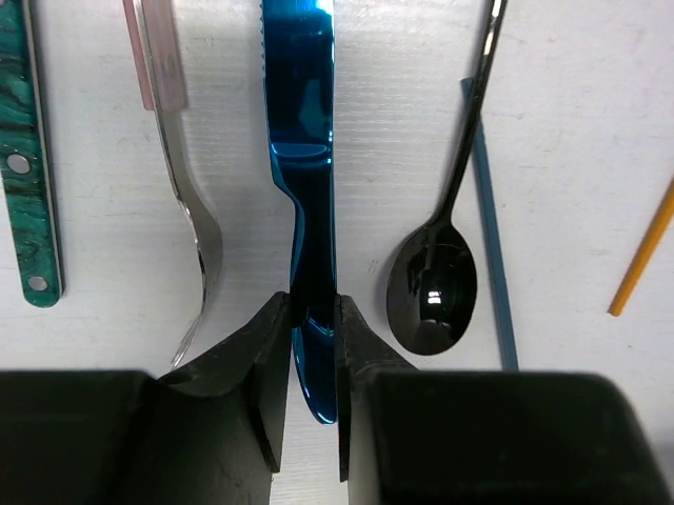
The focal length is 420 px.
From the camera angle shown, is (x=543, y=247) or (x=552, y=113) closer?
(x=552, y=113)

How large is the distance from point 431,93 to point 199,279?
111 millimetres

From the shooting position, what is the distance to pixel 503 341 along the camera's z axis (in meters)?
0.201

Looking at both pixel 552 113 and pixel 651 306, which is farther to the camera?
pixel 651 306

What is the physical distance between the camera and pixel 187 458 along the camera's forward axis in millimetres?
41

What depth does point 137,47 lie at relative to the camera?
119mm

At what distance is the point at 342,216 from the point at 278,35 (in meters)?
0.067

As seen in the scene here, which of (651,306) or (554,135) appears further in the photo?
(651,306)

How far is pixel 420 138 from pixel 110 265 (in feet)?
0.413

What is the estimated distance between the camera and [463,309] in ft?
0.549

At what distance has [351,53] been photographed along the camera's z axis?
131mm

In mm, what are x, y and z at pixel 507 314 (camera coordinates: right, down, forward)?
(83, 27, 193)

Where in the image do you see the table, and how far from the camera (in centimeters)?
(590, 137), 15.5 centimeters

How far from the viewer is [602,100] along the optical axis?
149 millimetres

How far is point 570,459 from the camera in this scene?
3.0cm

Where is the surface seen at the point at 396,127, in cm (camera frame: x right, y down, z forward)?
(2.4, -4.5, 14.5)

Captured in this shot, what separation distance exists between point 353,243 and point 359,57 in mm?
68

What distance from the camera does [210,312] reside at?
0.572 feet
